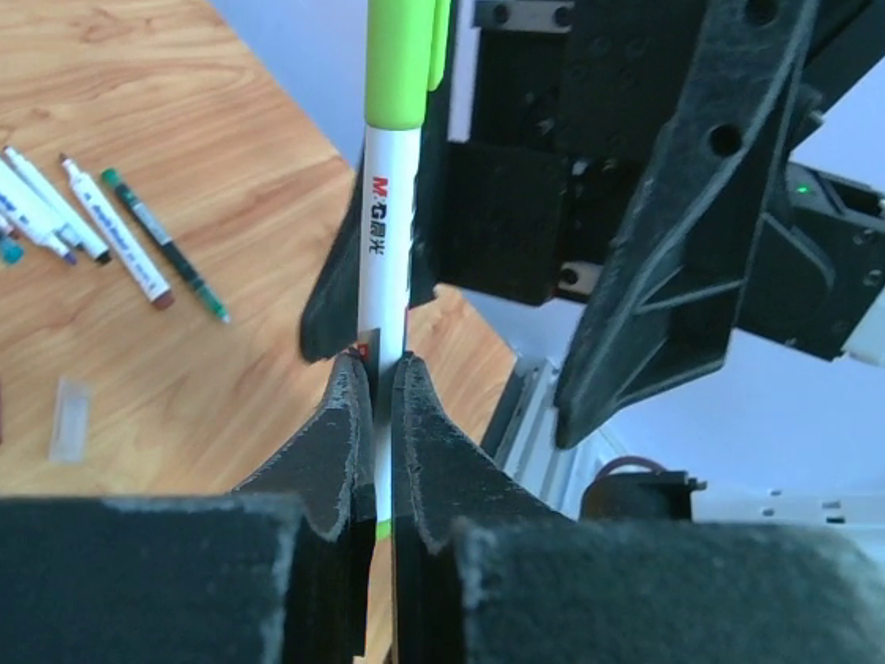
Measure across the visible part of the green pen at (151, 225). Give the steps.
Actual size ≈ 12.1 cm
Edge pixels: (106, 169), (229, 323)
Size in pixels = √((229 − 106)² + (323 − 169)²) = 197 px
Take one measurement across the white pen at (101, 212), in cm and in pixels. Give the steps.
Actual size ≈ 11.1 cm
Edge pixels: (61, 154), (168, 306)
Size in pixels = √((168 − 61)² + (306 − 154)²) = 186 px
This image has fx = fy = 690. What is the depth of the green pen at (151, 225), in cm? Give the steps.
Depth = focal length × actual size ÷ size in pixels = 690 × 12.1 ÷ 197 = 42.4 cm
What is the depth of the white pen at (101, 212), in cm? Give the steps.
Depth = focal length × actual size ÷ size in pixels = 690 × 11.1 ÷ 186 = 41.2 cm
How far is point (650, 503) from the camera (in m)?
0.38
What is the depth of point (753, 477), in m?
0.68
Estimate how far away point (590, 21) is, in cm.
19.1
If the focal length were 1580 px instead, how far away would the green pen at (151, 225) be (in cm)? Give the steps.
Depth = focal length × actual size ÷ size in pixels = 1580 × 12.1 ÷ 197 = 97.0 cm
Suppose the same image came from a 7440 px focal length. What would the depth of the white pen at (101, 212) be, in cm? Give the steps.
Depth = focal length × actual size ÷ size in pixels = 7440 × 11.1 ÷ 186 = 444.0 cm
